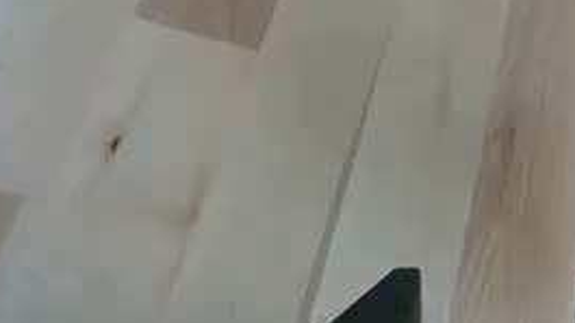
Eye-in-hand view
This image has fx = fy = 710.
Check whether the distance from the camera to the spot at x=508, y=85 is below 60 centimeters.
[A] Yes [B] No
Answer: A
